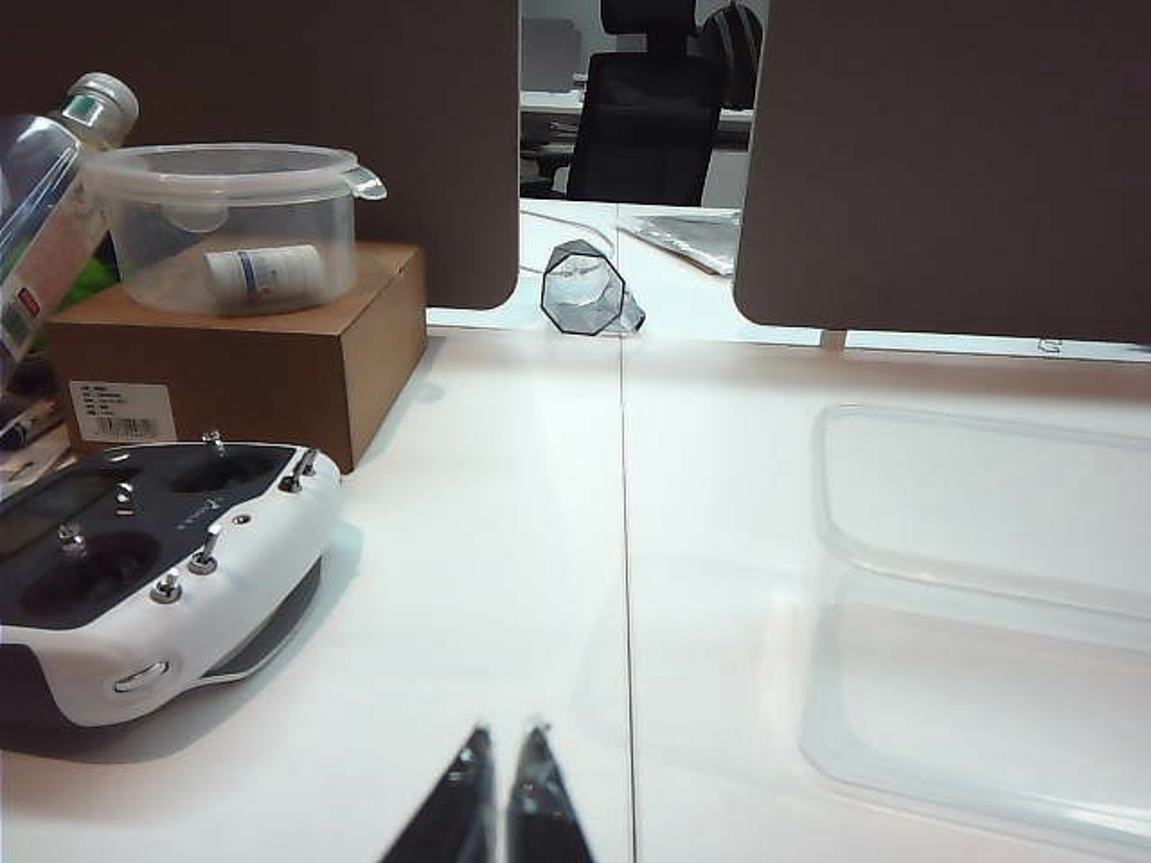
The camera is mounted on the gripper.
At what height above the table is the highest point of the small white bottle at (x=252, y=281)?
Its top is 12.2 cm up.
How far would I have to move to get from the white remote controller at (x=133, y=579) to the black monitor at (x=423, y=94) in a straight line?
About 46.8 cm, straight-line.
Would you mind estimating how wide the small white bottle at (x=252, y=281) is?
I'd put it at 3.5 cm.
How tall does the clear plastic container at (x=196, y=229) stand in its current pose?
It's 16.9 cm tall.
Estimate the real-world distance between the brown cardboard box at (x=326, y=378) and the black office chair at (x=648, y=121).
About 199.3 cm, straight-line.
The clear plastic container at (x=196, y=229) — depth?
It's 45.7 cm away.
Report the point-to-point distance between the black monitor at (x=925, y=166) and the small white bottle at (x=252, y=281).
It comes to 52.7 cm.
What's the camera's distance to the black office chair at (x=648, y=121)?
Roughly 225.7 cm from the viewpoint.
